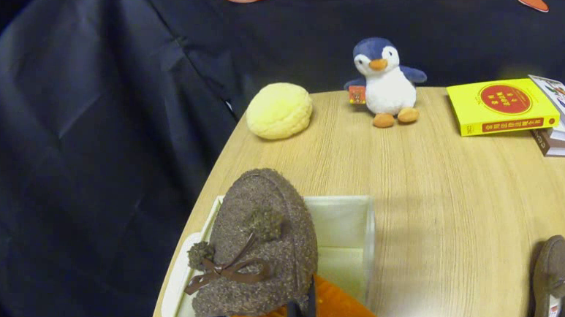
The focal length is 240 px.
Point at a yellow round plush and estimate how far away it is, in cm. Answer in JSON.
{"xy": [279, 111], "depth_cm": 51.3}
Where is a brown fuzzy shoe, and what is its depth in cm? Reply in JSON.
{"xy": [256, 243], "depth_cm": 12.7}
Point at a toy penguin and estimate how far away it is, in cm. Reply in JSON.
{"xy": [387, 82], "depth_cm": 45.5}
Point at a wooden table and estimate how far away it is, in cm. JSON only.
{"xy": [454, 214], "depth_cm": 34.0}
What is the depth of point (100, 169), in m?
0.541
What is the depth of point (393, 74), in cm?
44.2
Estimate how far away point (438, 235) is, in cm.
32.9
